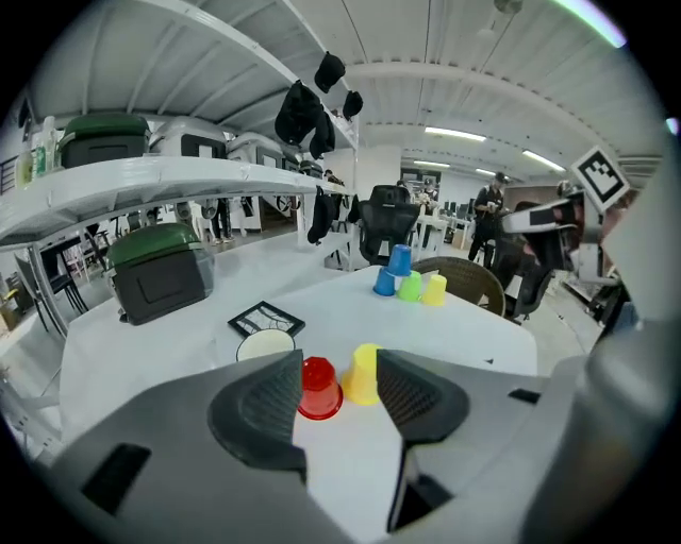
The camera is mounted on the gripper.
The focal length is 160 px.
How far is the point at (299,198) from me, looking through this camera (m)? roughly 1.636 m
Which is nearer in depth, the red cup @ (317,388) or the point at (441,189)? the red cup @ (317,388)
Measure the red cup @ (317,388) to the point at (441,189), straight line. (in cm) roughly 617.6 cm
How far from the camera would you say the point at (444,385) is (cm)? roughly 5.5 cm
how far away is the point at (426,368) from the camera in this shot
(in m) roughly 0.073 m
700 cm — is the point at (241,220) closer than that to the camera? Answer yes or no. yes
